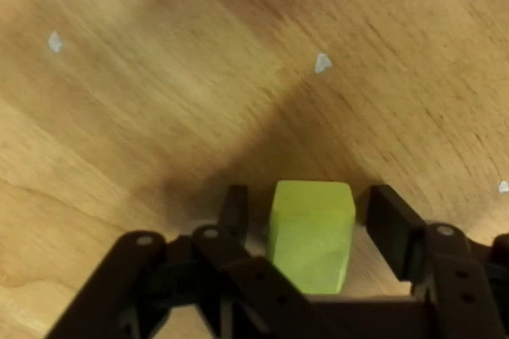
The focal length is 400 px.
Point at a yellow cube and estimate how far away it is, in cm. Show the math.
Position in the image: (312, 236)
Edge pixels: (268, 234), (352, 240)
Size in pixels = sqrt((352 - 268)**2 + (240 - 234)**2) = 84 px
Actual size ~ 3.0 cm
Distance from the camera = focal length * actual size / size in pixels = 400 * 3.0 / 84 = 14.3 cm
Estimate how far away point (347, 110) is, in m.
0.151
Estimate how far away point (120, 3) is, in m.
0.134
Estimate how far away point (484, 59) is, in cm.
14.7
